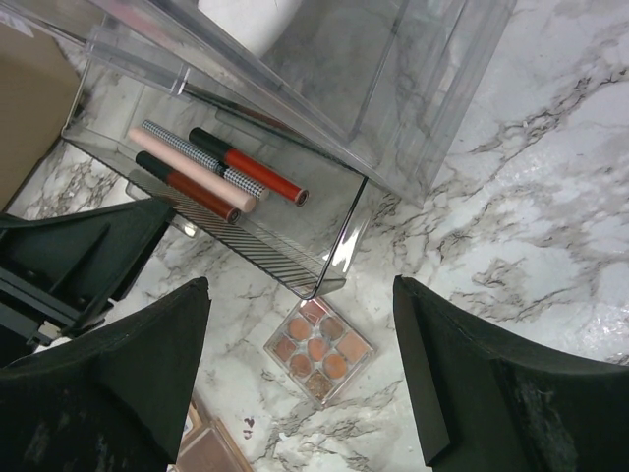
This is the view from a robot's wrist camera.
### Does the thin black-and-white houndstooth pencil seen at (178, 143) fall inside the left half of the frame?
a. yes b. no
a

### If the thin black-and-white houndstooth pencil seen at (178, 143) and the small square eyeshadow palette seen at (321, 353) were packed in a box in reverse order from how the photo shows them, which side would the small square eyeshadow palette seen at (321, 353) be on, left or right?
a. left b. right
a

